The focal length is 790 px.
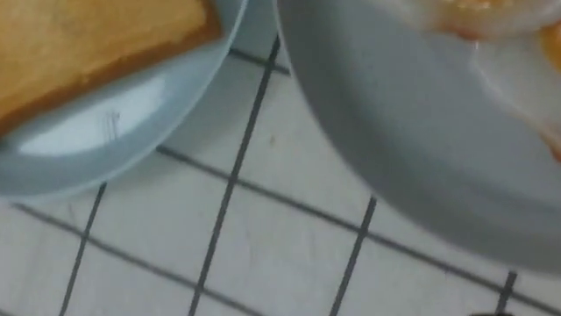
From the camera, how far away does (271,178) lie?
27.3 centimetres

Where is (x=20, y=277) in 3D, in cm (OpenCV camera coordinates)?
(-10.0, 4.6, 30.3)

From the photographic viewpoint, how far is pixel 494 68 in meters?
0.244

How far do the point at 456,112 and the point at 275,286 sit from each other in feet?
0.275

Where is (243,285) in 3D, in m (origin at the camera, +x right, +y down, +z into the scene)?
(-0.013, 0.044, 0.275)

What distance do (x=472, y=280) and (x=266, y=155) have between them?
80mm

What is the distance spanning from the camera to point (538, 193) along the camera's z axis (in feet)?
0.793

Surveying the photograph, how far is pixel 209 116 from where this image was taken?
280 millimetres

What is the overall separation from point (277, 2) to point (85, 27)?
7.0 centimetres

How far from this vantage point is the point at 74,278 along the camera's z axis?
295 millimetres

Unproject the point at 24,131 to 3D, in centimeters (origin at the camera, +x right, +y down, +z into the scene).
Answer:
(-9.6, -1.0, 29.9)

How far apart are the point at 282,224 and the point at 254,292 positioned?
26 millimetres

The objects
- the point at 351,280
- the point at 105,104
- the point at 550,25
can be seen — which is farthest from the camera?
the point at 105,104

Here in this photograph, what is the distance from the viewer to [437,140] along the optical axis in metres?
0.252

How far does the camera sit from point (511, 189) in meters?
0.244

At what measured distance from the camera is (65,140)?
294 mm

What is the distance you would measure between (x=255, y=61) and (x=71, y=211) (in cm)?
9.0

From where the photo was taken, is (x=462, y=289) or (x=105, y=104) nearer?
(x=462, y=289)

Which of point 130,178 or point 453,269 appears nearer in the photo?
point 453,269

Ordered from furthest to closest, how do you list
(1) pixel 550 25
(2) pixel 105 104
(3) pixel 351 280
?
(2) pixel 105 104, (3) pixel 351 280, (1) pixel 550 25

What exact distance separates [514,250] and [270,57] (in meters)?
0.103

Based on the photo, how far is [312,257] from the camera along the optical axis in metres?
0.267

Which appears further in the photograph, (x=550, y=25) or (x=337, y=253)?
(x=337, y=253)
